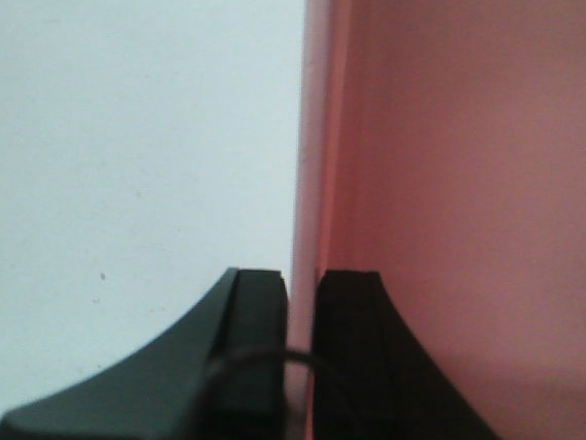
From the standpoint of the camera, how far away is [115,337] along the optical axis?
22.1 centimetres

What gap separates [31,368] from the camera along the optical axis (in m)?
0.23

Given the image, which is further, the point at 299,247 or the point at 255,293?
the point at 299,247

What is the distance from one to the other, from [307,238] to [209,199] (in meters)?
0.04

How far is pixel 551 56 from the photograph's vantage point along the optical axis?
5.64 inches

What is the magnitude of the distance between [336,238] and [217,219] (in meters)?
0.05

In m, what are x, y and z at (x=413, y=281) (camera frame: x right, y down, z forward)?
(0.040, 0.020, 0.171)

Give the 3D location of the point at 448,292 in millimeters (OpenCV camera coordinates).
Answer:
(51, 24, 168)

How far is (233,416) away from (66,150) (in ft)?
0.58

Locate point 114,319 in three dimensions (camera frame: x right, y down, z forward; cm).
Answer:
(-7.7, 4.3, 22.1)

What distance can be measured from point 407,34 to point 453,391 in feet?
0.37

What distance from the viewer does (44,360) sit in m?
0.23

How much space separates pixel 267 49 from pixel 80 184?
0.321ft

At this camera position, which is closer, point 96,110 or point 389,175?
point 389,175

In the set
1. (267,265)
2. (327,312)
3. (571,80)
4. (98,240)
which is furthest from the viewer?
(98,240)

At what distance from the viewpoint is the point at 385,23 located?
156 millimetres

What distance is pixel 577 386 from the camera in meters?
0.17

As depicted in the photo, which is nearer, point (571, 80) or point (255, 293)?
point (255, 293)

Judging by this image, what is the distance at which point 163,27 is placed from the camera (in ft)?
0.64

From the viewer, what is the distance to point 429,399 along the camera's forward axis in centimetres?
7.5

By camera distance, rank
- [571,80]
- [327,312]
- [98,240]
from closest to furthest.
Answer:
1. [327,312]
2. [571,80]
3. [98,240]

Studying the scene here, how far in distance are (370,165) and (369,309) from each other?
3.12 inches

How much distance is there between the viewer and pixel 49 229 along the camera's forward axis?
0.22 m
